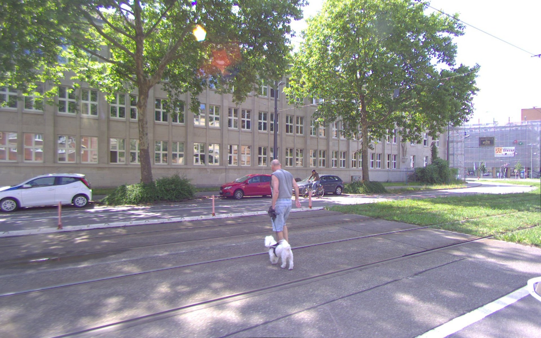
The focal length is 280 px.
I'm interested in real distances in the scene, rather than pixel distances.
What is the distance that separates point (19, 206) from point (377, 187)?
22.1m

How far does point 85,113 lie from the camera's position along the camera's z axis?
21.3 meters

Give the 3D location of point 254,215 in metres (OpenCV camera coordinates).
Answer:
(-0.61, 1.40, 9.14)

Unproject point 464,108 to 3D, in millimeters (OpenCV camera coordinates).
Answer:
(15641, -4913, 22569)

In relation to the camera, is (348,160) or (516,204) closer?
(516,204)

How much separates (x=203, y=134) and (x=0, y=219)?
1786cm

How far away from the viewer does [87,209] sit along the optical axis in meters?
11.0

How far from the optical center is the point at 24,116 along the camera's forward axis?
19398 mm

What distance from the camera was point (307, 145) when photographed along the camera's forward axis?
31.4 m

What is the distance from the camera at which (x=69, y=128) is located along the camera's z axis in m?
20.7

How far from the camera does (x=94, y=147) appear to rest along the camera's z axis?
70.9ft

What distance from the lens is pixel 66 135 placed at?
20708mm

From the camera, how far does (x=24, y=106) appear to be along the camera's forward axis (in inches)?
770

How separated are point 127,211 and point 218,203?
12.9 ft

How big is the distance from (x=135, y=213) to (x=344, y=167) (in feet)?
92.6

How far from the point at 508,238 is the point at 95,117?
2494 centimetres

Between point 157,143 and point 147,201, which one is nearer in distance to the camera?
point 147,201

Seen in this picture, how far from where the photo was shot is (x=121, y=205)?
1226cm

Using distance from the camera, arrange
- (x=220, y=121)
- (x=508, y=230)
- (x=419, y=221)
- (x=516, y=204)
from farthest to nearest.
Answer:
(x=220, y=121)
(x=516, y=204)
(x=419, y=221)
(x=508, y=230)

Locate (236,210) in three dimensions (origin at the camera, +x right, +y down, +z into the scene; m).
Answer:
(-1.25, 1.31, 9.54)

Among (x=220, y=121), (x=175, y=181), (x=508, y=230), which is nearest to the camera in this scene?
(x=508, y=230)

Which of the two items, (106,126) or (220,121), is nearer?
(106,126)

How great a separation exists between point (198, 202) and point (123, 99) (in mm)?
14438
